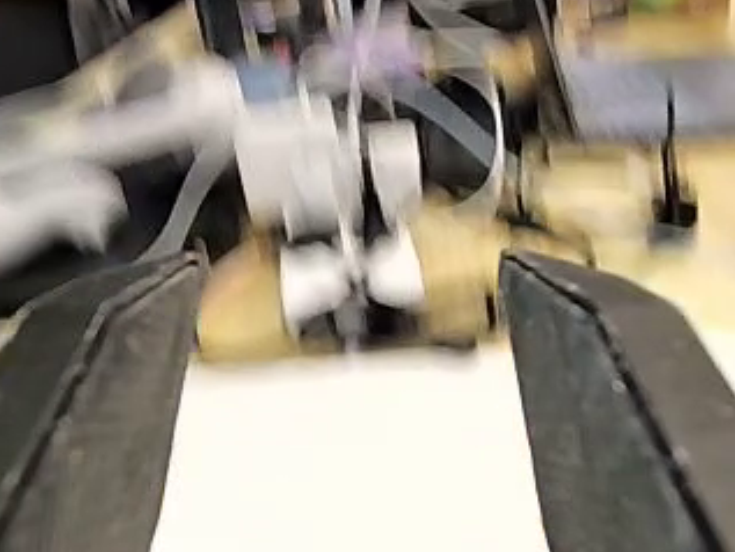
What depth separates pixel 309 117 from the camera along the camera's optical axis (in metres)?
0.508

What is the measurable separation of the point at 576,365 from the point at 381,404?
0.302 m

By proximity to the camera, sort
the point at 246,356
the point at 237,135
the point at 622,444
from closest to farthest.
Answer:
the point at 622,444 → the point at 246,356 → the point at 237,135

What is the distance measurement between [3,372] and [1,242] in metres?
0.500

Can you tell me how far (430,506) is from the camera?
1.042 ft

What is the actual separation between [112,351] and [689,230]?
0.502 metres

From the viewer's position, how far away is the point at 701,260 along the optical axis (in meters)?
0.476

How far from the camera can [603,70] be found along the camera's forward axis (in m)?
0.835

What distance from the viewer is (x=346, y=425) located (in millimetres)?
362

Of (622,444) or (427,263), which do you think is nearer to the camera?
(622,444)

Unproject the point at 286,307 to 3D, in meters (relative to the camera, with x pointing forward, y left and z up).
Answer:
(0.436, 0.050, -0.019)

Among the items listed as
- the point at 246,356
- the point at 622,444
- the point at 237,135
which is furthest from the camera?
the point at 237,135

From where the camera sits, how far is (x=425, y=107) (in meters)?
0.565

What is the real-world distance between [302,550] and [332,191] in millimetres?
257

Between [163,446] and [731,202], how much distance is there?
21.55 inches

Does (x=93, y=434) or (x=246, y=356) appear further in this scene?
(x=246, y=356)

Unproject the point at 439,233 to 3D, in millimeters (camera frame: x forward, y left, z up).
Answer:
(535, -54, 33)

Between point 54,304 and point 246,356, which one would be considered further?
point 246,356

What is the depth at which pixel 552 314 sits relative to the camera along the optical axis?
0.268ft

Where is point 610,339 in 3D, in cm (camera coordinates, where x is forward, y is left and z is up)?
(6.9, -2.3, -0.6)

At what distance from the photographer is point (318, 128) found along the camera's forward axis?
0.505m

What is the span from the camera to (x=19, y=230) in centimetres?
51.0
